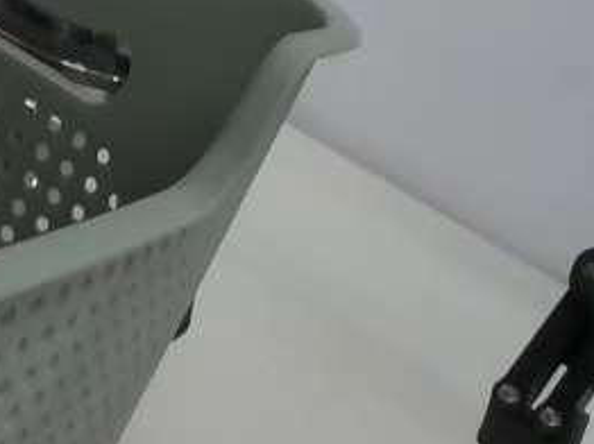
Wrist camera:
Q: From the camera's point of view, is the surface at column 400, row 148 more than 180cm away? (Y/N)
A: N
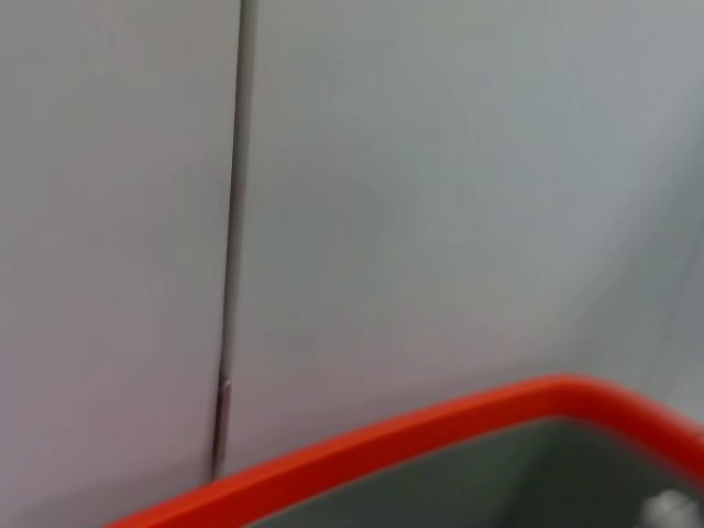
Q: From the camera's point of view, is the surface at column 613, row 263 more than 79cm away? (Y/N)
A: N
